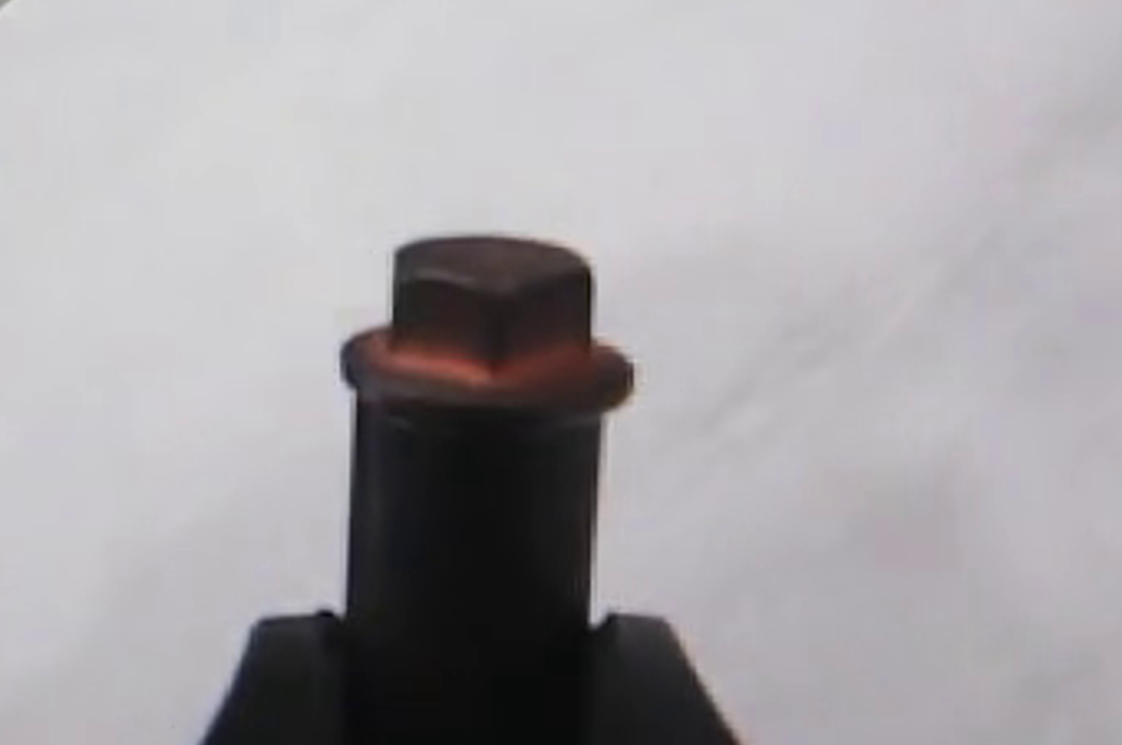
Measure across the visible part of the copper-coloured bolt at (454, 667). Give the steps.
Real span ≈ 1.5 cm
Endpoints: (351, 667), (575, 667)
Span in pixels = 575 - 351 = 224 px
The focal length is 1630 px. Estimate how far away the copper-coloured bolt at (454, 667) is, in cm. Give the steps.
Distance from the camera = focal length · real span / span in pixels = 1630 · 1.5 / 224 = 10.9 cm
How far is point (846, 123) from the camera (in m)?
0.44
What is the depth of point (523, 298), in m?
0.10
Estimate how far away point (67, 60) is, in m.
0.62
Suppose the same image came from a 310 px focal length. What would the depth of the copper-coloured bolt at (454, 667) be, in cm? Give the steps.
Distance from the camera = focal length · real span / span in pixels = 310 · 1.5 / 224 = 2.1 cm
